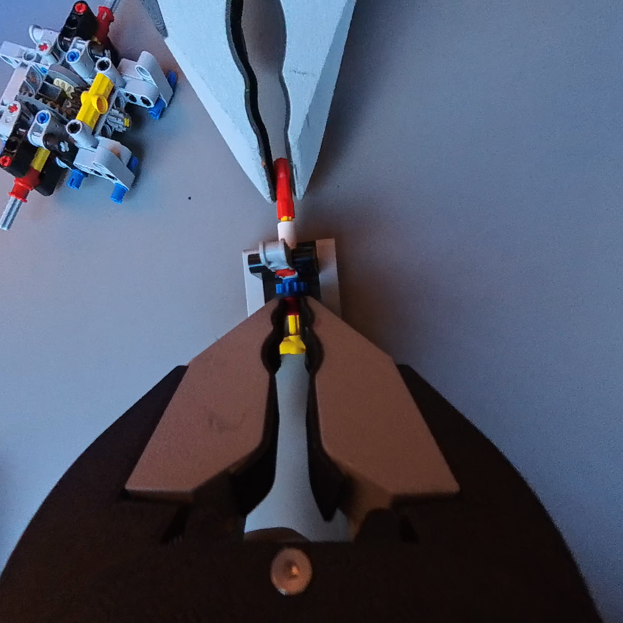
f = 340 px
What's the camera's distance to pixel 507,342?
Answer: Approximately 148 mm
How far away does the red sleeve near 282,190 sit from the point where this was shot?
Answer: Approximately 145 mm
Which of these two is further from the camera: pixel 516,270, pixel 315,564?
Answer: Pixel 516,270
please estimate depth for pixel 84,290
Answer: Approximately 167 mm
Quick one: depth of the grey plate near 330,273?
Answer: Approximately 148 mm
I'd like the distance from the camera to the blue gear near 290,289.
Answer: Approximately 137 mm
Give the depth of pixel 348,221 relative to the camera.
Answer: Approximately 162 mm
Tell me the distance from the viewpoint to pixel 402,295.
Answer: Approximately 155 mm
